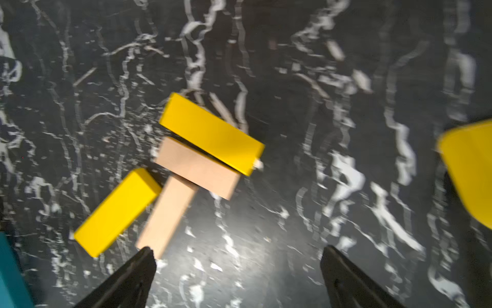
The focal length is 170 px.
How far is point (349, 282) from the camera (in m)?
0.075
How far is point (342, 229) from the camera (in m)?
0.168
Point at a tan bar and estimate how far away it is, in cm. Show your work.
Location: (178, 157)
Edges: (160, 148), (235, 187)
Size in pixels = √((235 − 160)² + (187 − 148)²) = 85 px
Actual size ≈ 7.8 cm
Distance from the camera = focal length × actual size ÷ size in pixels = 170 × 7.8 ÷ 85 = 15.6 cm
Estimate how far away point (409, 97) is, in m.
0.156
